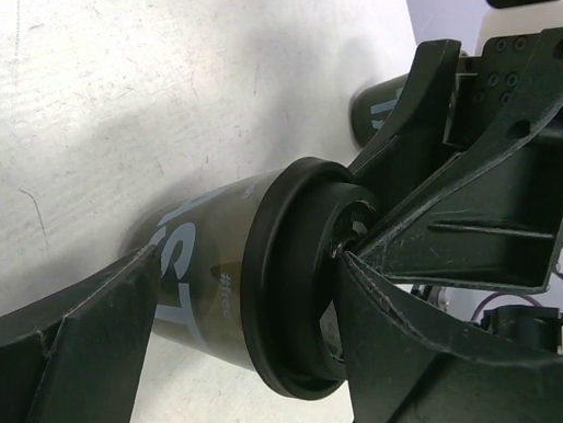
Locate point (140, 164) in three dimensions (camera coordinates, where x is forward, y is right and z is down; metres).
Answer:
(0.210, -0.070, -0.023)

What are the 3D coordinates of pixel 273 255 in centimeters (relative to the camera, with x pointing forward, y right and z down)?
(13.8, -0.3, 1.4)

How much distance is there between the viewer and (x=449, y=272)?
0.173m

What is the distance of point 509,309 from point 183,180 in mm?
394

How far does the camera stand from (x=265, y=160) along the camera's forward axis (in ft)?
0.965

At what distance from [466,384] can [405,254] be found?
112mm

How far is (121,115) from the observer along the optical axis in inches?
7.97

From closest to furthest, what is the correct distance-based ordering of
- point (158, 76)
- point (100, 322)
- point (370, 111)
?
point (100, 322) < point (158, 76) < point (370, 111)

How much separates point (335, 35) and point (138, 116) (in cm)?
23.9

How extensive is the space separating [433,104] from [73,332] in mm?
186

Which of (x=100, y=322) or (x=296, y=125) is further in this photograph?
(x=296, y=125)

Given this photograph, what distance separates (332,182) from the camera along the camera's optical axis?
156 millimetres

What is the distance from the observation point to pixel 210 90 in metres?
0.254

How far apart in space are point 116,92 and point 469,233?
0.550ft

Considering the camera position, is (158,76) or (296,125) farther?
(296,125)

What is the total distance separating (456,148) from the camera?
0.714 feet

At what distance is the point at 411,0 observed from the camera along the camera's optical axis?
634mm

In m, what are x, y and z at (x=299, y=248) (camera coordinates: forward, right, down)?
(0.138, 0.006, 0.012)

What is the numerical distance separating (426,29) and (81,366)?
26.85 inches

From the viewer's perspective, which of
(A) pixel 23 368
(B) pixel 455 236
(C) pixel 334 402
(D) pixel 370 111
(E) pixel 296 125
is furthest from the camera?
(D) pixel 370 111

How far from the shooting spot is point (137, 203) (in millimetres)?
208

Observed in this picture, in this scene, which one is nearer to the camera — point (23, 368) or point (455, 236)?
point (23, 368)

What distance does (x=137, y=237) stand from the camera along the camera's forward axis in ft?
0.677
